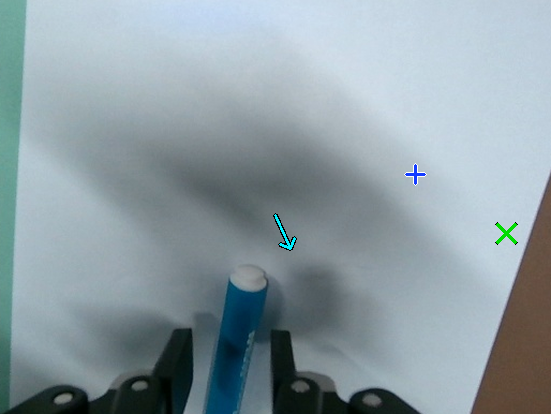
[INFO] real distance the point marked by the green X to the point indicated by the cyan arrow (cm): 8.9
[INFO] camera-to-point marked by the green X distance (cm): 17.4
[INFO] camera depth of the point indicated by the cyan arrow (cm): 17.5
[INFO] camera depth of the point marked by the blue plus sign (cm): 16.8
